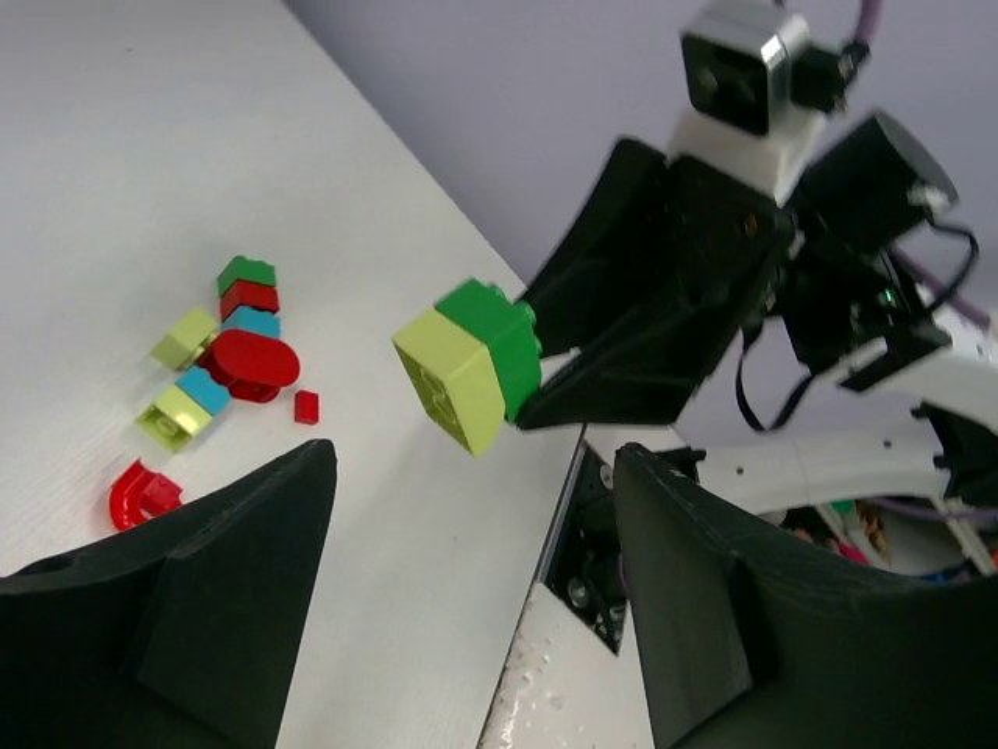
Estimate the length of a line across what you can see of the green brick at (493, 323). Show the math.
Actual span ≈ 4.7 cm
Endpoints: (466, 281), (536, 390)
Apparent span = √((536 - 466)² + (390 - 281)²) = 130 px
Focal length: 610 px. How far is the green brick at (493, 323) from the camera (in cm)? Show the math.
Depth = focal length · actual span / apparent span = 610 · 4.7 / 130 = 22.1 cm
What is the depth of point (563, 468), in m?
0.674
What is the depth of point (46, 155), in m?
0.407
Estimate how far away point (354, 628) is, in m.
0.423
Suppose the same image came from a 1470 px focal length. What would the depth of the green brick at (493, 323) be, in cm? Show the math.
Depth = focal length · actual span / apparent span = 1470 · 4.7 / 130 = 53.1 cm
